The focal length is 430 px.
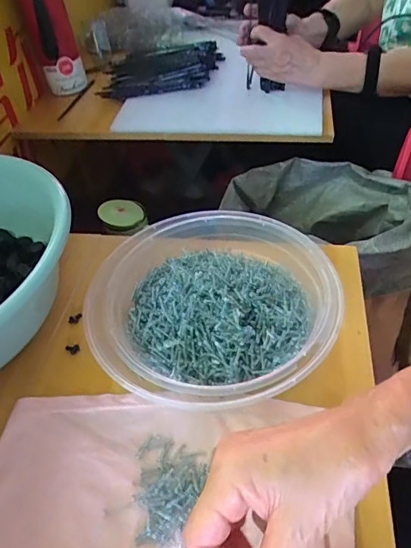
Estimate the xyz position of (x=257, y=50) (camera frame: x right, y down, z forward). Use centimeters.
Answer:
(9.2, -39.2, 75.8)

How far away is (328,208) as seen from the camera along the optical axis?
821 mm

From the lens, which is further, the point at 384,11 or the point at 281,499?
the point at 384,11

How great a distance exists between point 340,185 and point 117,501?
69.9 cm

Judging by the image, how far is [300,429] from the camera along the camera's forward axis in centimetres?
22.1

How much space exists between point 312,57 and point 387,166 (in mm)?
260

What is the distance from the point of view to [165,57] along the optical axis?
2.906 ft

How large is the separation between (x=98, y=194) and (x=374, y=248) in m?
0.963

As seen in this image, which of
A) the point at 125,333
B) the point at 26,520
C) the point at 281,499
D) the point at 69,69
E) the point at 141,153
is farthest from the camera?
the point at 141,153

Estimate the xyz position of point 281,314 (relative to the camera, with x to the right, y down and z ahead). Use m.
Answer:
(0.068, 0.037, 0.379)

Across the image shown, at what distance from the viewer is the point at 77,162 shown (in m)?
1.285

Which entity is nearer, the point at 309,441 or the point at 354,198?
the point at 309,441

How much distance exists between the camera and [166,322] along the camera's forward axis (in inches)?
14.93

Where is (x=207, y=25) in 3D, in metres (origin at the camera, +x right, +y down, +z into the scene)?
(0.006, -0.584, 1.020)

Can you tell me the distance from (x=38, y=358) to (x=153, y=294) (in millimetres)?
123

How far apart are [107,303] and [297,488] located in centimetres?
24.0

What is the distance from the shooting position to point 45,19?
78.8cm

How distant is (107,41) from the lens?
3.201 ft

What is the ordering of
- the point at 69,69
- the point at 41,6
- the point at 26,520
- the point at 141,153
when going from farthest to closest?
the point at 141,153, the point at 69,69, the point at 41,6, the point at 26,520

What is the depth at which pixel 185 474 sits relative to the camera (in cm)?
31.3

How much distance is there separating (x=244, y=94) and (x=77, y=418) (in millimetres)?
690

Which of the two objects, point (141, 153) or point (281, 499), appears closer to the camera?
point (281, 499)

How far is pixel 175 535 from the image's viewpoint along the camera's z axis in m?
0.284
